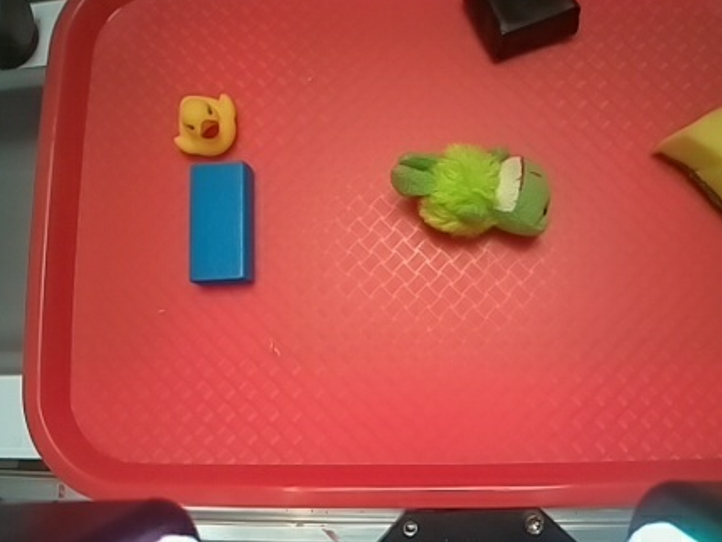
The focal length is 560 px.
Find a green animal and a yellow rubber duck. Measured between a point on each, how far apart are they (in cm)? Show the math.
Green animal: pixel (475, 194), depth ≈ 25.6 cm
Yellow rubber duck: pixel (204, 123), depth ≈ 28.1 cm
Offset across the image ≈ 14.2 cm
Depth offset = 28.1 - 25.6 = 2.5 cm
Distance = sqrt(offset across the image^2 + depth offset^2) = sqrt(14.2^2 + 2.5^2) = 14.4 cm
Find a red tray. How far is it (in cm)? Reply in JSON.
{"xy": [426, 411], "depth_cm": 28.4}
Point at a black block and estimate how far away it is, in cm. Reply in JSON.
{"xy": [522, 4], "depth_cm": 27.6}
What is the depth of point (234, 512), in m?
0.285
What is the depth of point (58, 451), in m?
0.282
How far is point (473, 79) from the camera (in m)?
0.298
